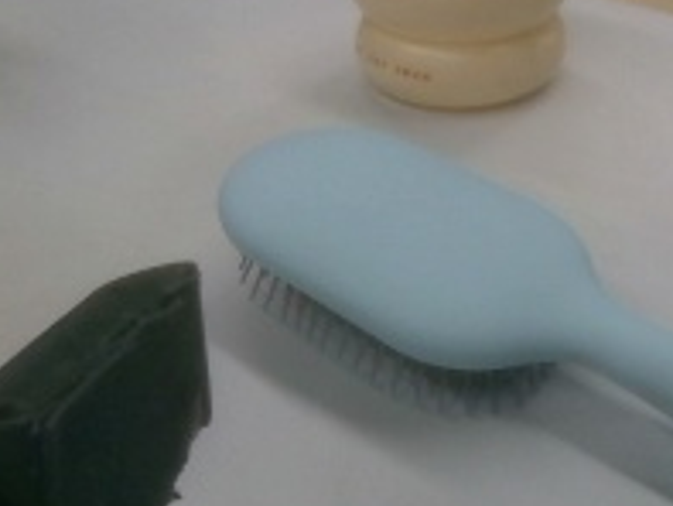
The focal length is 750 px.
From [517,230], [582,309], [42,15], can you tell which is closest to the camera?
[582,309]

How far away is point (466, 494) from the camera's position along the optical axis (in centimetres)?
18.3

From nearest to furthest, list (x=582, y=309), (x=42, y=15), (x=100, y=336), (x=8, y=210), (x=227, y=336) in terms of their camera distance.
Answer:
(x=100, y=336) → (x=582, y=309) → (x=227, y=336) → (x=8, y=210) → (x=42, y=15)

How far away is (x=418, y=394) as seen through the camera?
21.2cm

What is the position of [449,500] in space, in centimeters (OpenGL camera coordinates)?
(2.8, -6.1, -18.3)

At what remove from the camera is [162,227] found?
294mm

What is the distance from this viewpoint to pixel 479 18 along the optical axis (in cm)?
31.0

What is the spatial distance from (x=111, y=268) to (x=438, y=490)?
147mm

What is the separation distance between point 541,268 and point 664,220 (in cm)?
10.4

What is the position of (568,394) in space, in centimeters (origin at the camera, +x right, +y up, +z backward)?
(6.6, -4.0, -20.4)

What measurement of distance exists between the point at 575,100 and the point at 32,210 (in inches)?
9.54

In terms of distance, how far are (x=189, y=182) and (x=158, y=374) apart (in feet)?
0.80

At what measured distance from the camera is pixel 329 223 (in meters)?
0.21

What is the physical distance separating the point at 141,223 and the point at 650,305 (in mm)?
189

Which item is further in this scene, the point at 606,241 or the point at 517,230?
the point at 606,241

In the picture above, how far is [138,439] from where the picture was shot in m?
0.08

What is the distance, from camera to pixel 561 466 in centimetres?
18.6

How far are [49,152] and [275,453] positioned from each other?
0.693 ft

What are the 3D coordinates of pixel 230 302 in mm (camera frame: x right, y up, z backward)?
(-34, -16, -254)

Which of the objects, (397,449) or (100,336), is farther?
(397,449)

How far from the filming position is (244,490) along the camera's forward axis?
19.2 centimetres

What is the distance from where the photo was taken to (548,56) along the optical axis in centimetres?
33.3

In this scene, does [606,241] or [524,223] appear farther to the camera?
[606,241]
